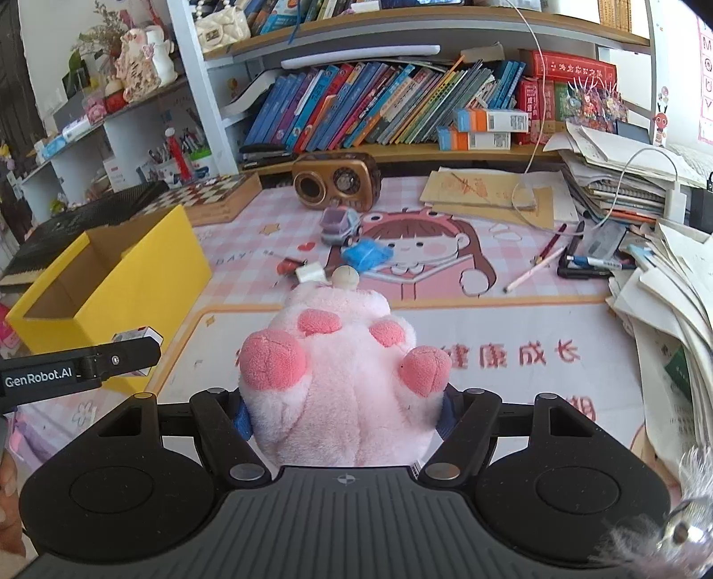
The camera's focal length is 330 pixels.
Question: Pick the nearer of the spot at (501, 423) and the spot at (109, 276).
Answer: spot at (501, 423)

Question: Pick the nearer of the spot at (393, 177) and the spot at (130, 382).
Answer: spot at (130, 382)

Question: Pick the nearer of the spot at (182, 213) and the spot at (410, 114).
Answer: spot at (182, 213)

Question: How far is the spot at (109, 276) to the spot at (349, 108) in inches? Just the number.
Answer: 22.0

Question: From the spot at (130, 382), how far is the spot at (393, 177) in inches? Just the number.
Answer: 22.7

